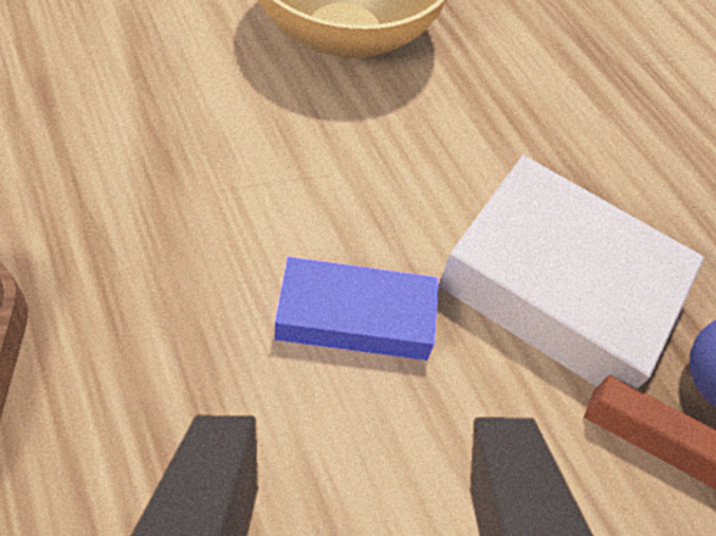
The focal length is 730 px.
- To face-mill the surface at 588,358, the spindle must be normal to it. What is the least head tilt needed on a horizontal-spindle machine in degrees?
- Around 0 degrees
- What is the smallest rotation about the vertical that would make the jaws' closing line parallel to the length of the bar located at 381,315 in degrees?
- Around 5 degrees
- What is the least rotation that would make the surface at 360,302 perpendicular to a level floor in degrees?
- Around 90 degrees
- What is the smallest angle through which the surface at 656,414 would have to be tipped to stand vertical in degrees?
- Around 90 degrees
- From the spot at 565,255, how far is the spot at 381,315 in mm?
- Around 79 mm
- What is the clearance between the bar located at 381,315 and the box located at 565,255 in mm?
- Around 5 mm
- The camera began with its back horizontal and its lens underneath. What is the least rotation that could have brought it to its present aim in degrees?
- Around 31 degrees
